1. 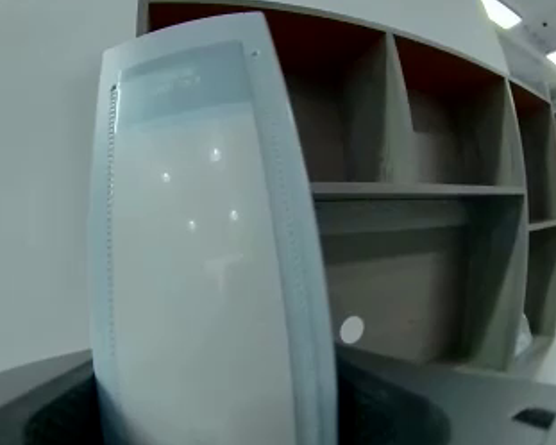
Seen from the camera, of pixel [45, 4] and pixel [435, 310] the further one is pixel [435, 310].
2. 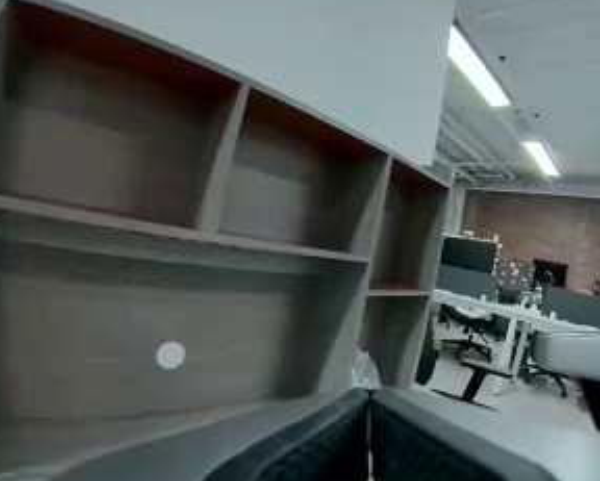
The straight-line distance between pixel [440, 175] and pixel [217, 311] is 61 cm.
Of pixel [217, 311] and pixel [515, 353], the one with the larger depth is pixel [515, 353].
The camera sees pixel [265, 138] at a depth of 58 cm.
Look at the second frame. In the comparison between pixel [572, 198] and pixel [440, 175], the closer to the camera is pixel [440, 175].
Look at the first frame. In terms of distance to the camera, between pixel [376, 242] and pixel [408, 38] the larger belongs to pixel [376, 242].
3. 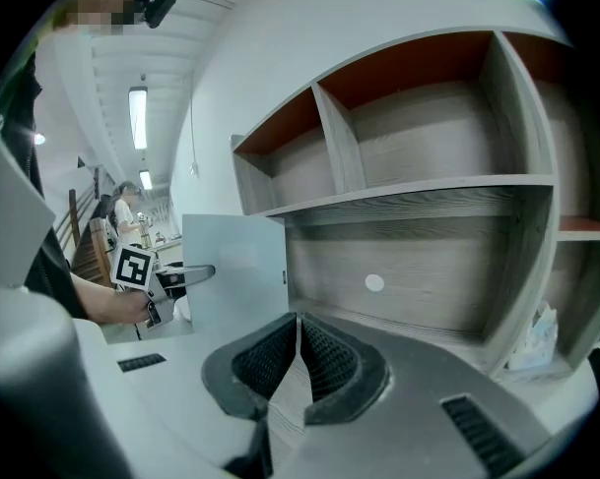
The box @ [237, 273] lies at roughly 31 cm from the camera.
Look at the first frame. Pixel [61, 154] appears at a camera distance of 30 cm.
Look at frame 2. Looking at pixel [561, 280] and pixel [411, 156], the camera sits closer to pixel [411, 156].
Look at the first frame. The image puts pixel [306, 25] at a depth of 30 cm.
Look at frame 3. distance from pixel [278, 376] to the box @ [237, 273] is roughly 27 cm
